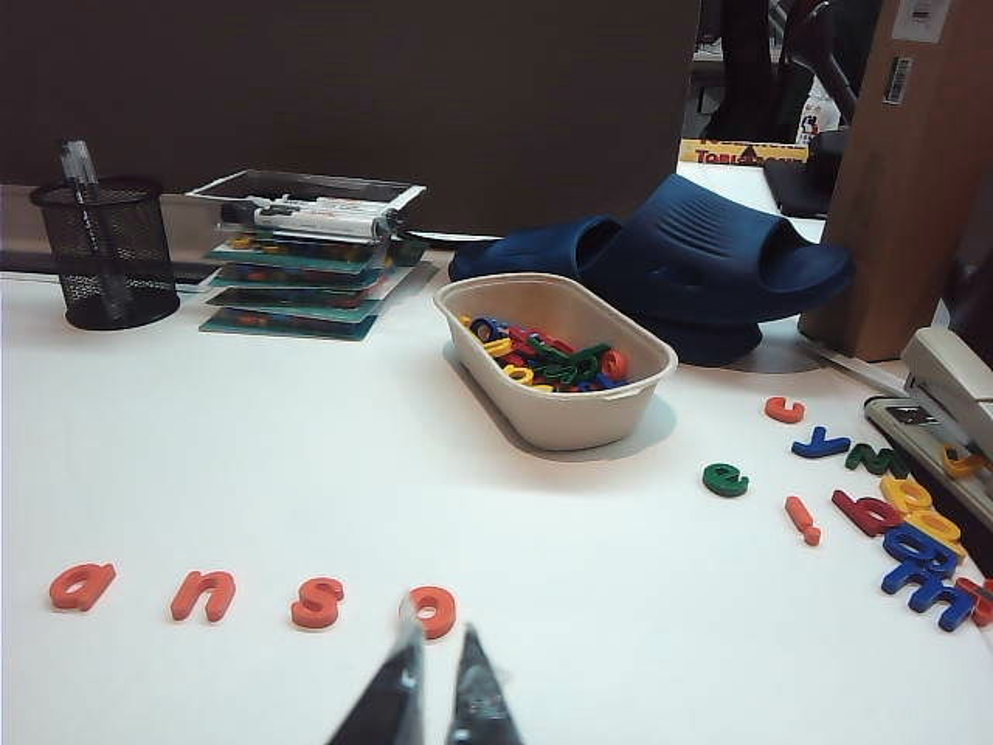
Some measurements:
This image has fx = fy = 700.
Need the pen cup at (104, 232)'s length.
11.2 cm
